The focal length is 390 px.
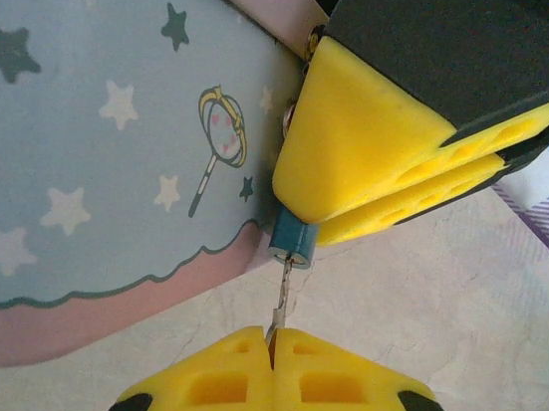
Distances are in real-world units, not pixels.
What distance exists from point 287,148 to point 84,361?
0.512ft

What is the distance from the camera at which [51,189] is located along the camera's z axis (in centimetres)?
5.5

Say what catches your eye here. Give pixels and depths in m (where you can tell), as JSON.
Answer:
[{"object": "key", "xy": [283, 297]}, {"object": "half-hidden padlock", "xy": [291, 239], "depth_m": 0.095}]

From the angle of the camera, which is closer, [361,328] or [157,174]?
[157,174]

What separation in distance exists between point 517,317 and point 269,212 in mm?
423

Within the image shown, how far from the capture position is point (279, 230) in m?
0.096

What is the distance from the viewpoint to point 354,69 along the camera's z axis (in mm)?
81

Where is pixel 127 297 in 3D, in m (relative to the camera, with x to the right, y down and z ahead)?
(-0.026, 0.016, 0.069)

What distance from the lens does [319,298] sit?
282 millimetres

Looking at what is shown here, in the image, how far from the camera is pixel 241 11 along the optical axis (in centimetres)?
7.3

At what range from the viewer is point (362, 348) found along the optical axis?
0.909 ft

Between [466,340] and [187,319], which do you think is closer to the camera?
[187,319]

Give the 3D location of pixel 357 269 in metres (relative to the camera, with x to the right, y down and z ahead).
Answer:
(0.068, 0.052, 0.321)

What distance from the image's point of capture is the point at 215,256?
0.294 feet

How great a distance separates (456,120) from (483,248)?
1.466 feet

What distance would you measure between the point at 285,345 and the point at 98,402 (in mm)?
140

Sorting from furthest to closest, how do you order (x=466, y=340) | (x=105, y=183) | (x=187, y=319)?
(x=466, y=340) > (x=187, y=319) > (x=105, y=183)

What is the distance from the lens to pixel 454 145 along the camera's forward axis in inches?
3.16
